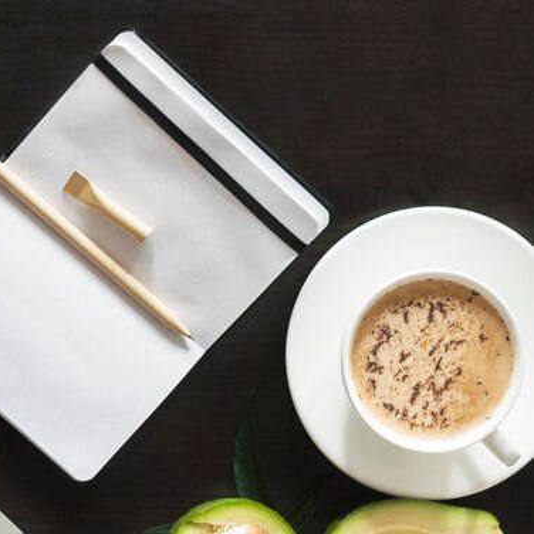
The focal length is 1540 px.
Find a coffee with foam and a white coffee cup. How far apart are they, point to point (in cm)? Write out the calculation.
Coffee with foam: at (432, 358), depth ~ 80.0 cm
White coffee cup: at (453, 439), depth ~ 79.1 cm
Offset in the image plane ~ 4.2 cm
Depth offset = 80.0 - 79.1 = 0.9 cm
Distance = sqrt(offset in the image plane**2 + depth offset**2) = sqrt(4.2**2 + 0.9**2) = 4.3 cm
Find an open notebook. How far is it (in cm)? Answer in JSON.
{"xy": [67, 300], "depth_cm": 82.1}
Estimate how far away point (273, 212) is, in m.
0.807
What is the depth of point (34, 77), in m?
0.843
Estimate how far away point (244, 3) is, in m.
0.839
